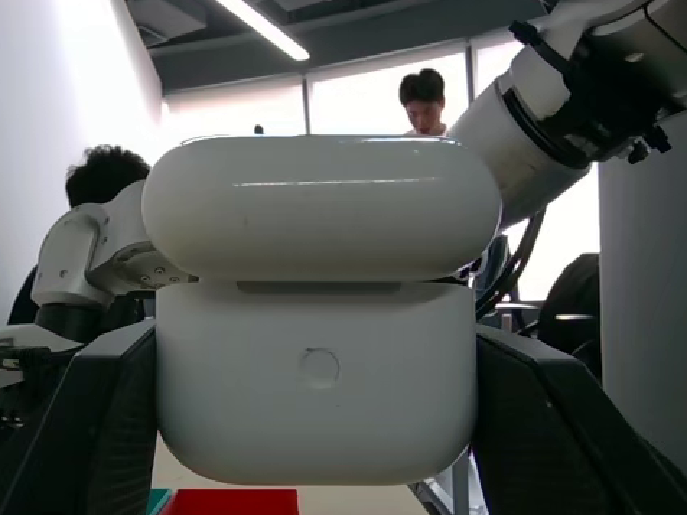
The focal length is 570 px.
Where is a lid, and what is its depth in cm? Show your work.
Pixel: (321, 207)
Opposite edges: (142, 209), (501, 209)
Size in pixels = 501 − 142 = 359 px
Actual size ≈ 5.1 cm
Distance = focal length × actual size / size in pixels = 570 × 5.1 / 359 = 8.1 cm
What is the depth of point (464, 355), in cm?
8.7
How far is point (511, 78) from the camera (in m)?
0.287
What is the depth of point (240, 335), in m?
0.086
